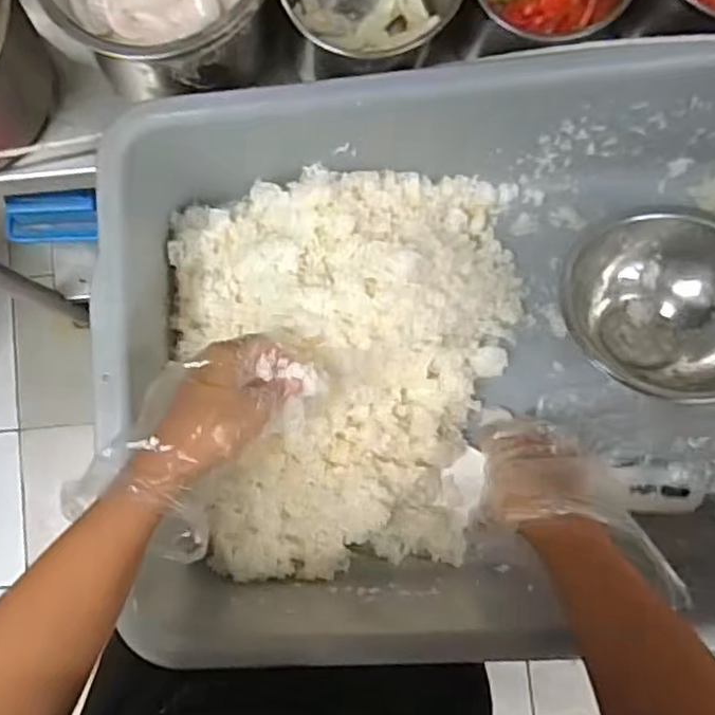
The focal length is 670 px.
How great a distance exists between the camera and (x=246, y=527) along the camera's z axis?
58.5 centimetres

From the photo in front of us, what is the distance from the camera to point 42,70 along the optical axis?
0.545 meters

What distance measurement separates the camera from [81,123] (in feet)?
1.921

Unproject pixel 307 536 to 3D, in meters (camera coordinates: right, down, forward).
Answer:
(-0.049, 0.163, 0.600)

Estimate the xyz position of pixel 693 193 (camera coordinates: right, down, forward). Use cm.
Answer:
(30.4, -15.2, 70.4)

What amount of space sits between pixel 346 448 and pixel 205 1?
360mm

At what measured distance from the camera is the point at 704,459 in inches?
24.12

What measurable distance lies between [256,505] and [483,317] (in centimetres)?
27.5

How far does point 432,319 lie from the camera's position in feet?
1.981

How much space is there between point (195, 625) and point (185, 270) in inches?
11.93

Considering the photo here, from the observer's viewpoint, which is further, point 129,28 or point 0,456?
point 0,456

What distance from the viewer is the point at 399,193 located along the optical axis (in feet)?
2.014

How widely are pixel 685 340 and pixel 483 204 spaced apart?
0.693 feet

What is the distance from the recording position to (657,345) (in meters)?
0.658

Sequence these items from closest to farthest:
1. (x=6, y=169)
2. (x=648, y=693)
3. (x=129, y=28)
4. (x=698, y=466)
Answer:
(x=648, y=693), (x=129, y=28), (x=6, y=169), (x=698, y=466)

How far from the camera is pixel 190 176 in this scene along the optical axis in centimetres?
62.3

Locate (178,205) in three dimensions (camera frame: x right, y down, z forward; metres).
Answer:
(-0.171, -0.142, 0.615)

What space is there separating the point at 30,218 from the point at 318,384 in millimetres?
458

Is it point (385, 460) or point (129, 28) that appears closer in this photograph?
point (129, 28)

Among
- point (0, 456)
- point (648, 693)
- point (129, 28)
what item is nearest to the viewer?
point (648, 693)

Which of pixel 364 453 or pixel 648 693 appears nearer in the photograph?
pixel 648 693

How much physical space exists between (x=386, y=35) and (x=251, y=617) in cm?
48.2

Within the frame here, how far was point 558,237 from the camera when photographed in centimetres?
68.4
